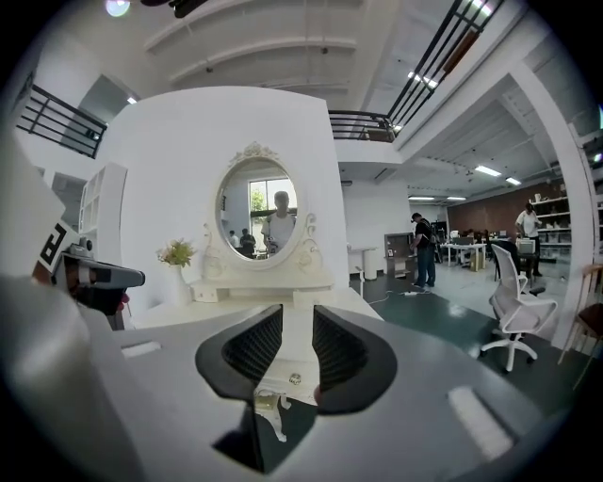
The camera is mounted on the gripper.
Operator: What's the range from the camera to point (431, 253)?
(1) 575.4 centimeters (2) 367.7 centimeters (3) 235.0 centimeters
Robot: (3)
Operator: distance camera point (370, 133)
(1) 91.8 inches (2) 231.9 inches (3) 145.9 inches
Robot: (1)
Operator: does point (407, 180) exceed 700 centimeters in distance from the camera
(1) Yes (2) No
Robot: (2)
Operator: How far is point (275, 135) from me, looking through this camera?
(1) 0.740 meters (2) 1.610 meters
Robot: (1)
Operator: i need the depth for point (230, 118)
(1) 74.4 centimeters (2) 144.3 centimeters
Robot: (1)
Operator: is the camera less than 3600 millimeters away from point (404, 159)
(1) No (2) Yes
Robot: (2)
